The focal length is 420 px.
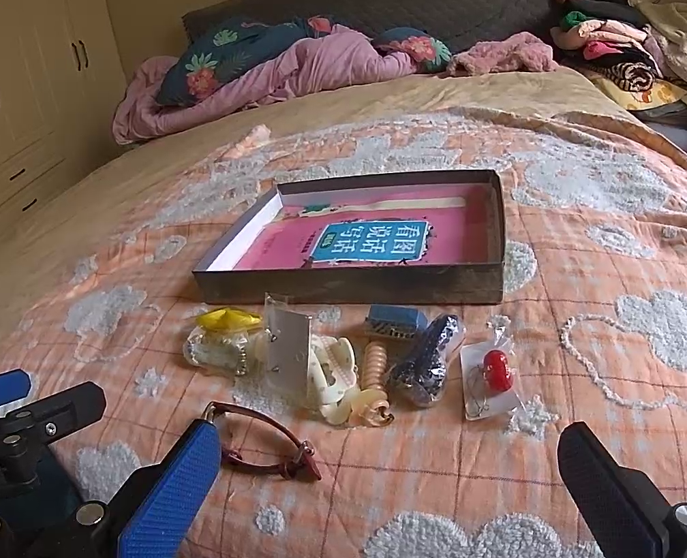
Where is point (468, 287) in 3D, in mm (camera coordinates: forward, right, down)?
(335, 103, 7)

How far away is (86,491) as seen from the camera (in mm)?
291

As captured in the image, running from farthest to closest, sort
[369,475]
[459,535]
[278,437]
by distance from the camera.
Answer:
[278,437], [369,475], [459,535]

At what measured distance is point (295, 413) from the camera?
29.8 cm

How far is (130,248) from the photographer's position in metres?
0.591

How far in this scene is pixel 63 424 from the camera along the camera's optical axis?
0.464 feet

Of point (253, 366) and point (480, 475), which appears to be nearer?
point (480, 475)

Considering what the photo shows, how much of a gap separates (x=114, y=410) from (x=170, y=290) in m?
0.172

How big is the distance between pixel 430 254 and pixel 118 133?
1784 mm

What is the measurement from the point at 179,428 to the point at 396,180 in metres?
0.395

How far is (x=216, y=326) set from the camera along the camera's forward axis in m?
0.363

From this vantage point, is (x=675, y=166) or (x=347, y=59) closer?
(x=675, y=166)

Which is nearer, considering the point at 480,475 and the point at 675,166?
the point at 480,475

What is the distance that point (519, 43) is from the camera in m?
1.414

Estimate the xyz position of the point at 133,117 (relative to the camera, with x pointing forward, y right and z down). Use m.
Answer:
(1.606, -0.947, -0.727)

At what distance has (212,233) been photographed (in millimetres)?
579

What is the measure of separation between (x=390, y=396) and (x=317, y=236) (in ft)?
0.806

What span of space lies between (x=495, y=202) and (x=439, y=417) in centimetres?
28.8

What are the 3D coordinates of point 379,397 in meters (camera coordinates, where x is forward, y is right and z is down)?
(0.279, 0.024, 0.081)

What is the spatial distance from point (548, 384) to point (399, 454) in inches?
4.48

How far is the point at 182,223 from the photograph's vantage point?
609 mm

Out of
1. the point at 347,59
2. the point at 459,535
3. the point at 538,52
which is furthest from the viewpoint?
the point at 347,59

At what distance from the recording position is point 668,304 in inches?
11.08
